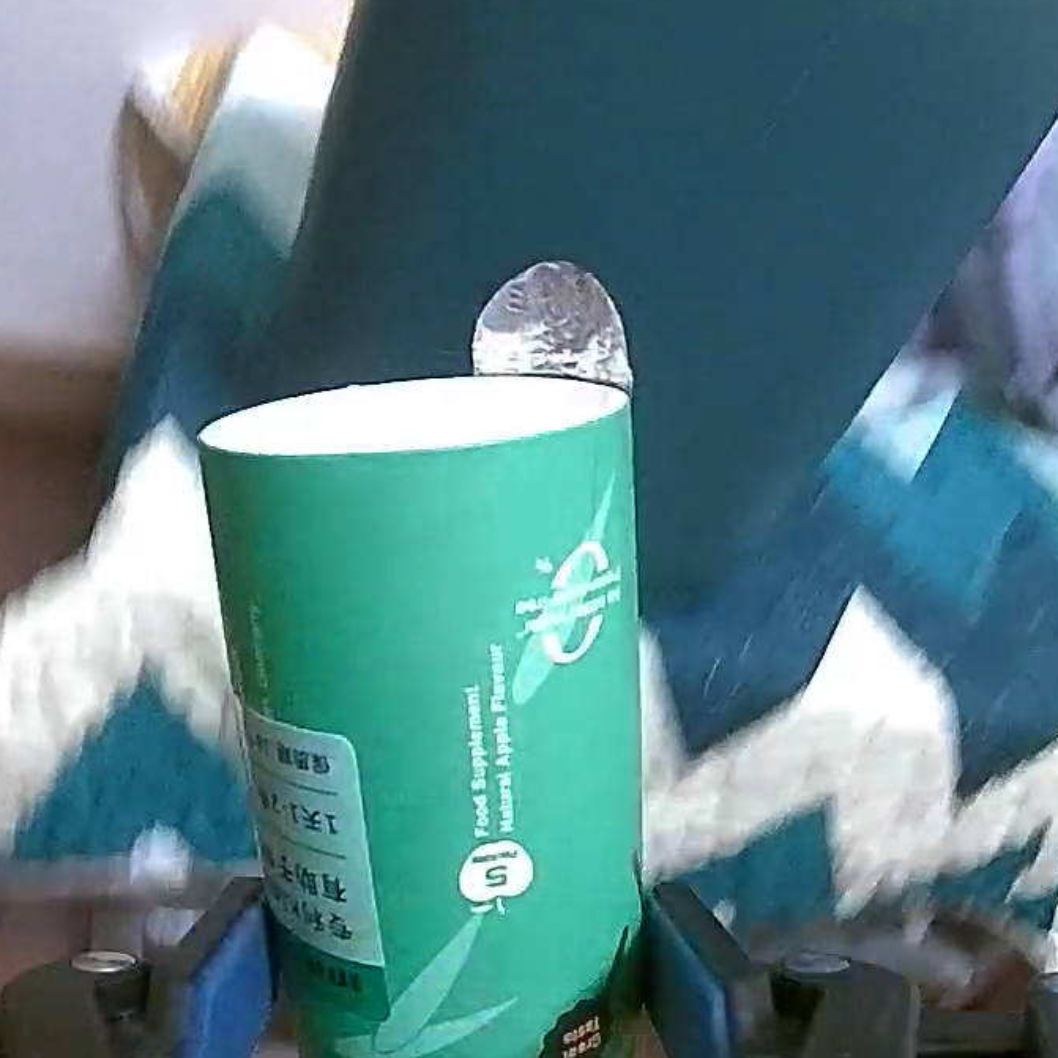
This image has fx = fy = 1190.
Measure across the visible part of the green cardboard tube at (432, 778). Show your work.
Real size ≈ 3.8 cm
Edges: (251, 805), (640, 749)
Size in pixels = sqrt((640 - 251)^2 + (805 - 749)^2) = 393 px
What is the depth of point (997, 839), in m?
0.534
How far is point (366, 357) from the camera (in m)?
0.363
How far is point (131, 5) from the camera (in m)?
0.694
